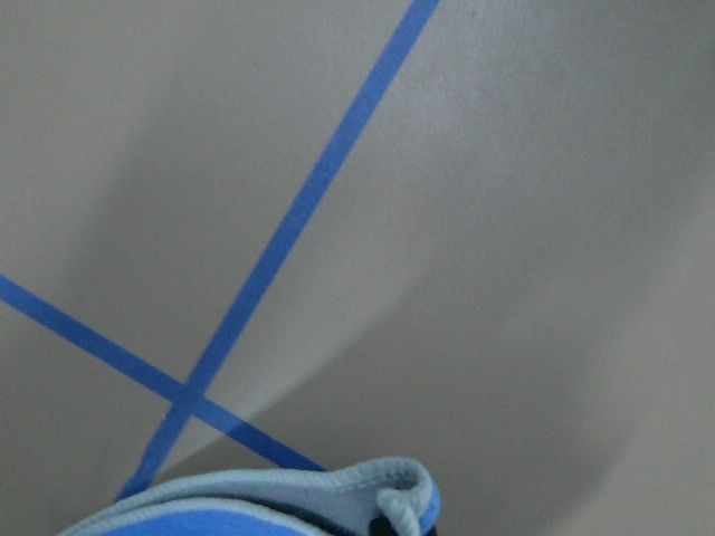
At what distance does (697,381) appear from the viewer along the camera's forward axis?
0.239 m

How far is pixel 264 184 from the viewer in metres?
0.232

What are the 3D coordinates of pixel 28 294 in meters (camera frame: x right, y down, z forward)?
(-0.150, 0.013, 0.234)

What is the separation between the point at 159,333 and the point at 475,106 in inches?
6.92

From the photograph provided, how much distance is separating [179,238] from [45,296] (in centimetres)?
6.7

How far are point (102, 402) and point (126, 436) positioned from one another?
19mm

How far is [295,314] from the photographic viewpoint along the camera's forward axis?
236mm

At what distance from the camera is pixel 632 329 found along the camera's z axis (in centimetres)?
23.8

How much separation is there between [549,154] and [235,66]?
5.74 inches

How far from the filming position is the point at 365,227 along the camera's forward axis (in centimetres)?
23.4

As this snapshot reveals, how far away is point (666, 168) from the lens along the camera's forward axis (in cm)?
23.4

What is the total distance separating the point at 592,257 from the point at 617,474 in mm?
103

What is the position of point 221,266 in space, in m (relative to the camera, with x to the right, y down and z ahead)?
(-0.062, 0.000, 0.234)

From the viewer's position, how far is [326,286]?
0.235 meters

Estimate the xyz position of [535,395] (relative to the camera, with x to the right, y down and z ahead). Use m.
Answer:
(0.082, 0.060, 0.239)

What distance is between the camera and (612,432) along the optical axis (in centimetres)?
24.0

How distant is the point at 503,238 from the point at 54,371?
0.214 meters

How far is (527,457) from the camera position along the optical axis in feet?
0.789
